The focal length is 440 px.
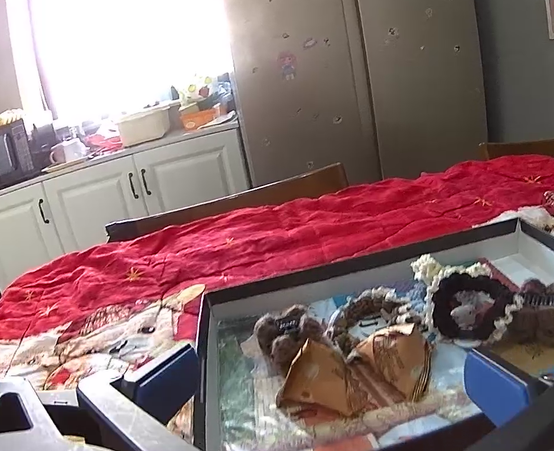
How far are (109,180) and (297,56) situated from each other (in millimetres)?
939

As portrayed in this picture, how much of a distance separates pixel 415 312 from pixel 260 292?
13.7 centimetres

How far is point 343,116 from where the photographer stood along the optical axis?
1.441 m

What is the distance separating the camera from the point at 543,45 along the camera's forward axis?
1.151 m

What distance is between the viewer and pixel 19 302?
0.529 m

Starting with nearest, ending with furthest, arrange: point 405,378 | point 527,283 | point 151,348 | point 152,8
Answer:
point 405,378, point 527,283, point 151,348, point 152,8

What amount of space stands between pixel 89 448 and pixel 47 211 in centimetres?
196.0

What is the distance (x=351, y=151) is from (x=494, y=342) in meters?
1.255

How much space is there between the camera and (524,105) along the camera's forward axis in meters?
1.334

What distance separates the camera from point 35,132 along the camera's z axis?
1.755 metres

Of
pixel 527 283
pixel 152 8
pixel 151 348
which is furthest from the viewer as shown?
pixel 152 8

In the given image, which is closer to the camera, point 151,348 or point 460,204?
point 151,348

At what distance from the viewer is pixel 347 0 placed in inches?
51.83

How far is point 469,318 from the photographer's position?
288mm

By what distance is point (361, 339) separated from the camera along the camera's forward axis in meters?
0.326

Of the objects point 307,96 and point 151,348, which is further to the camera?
point 307,96

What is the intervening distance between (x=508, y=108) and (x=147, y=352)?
1.537m

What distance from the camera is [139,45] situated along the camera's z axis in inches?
79.92

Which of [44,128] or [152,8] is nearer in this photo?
[44,128]

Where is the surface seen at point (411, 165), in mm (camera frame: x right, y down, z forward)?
(479, -219, 1516)

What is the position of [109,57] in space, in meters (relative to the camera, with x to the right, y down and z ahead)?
(-0.883, -0.861, 2.034)

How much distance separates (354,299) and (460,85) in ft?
4.521

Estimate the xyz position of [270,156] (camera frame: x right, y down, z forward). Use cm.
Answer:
(-2.3, -23.2, 146.1)
